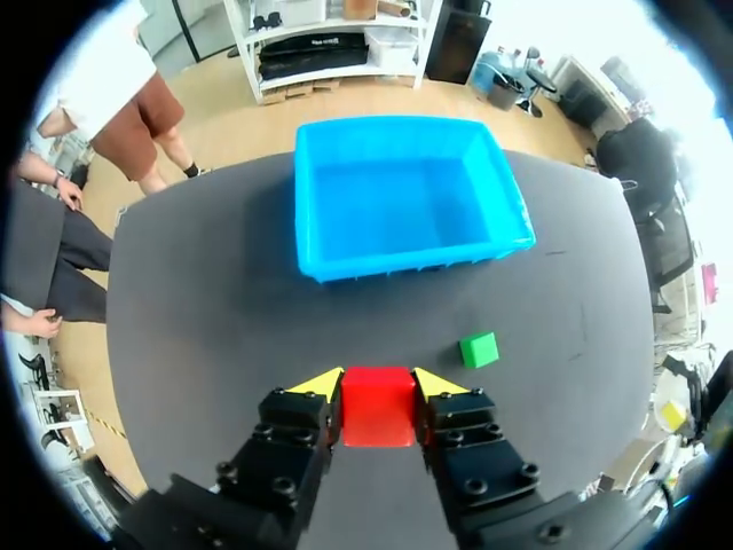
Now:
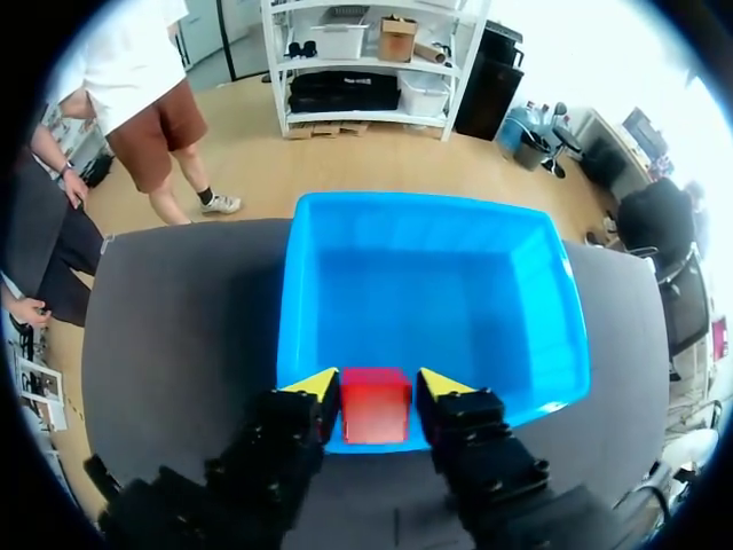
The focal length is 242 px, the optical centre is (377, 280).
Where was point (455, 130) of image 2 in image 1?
[426, 77]
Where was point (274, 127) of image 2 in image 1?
[247, 97]
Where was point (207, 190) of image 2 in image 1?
[192, 166]
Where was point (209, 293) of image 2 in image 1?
[229, 215]
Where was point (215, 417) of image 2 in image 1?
[241, 308]
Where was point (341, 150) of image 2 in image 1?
[317, 106]
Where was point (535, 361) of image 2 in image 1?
[492, 233]
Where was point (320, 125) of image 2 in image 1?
[292, 87]
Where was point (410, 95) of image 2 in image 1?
[378, 49]
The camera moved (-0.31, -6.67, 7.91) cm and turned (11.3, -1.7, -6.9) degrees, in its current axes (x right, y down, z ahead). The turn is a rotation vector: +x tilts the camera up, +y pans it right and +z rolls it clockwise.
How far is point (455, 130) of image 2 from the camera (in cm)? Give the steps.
Match in image 1: (426, 77)
Lens distortion: too large to triangulate
Depth by eye ≈ 146.7 cm
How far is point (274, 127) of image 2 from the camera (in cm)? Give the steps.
Match in image 1: (247, 97)
Lens distortion: too large to triangulate
Depth by eye ≈ 135.6 cm
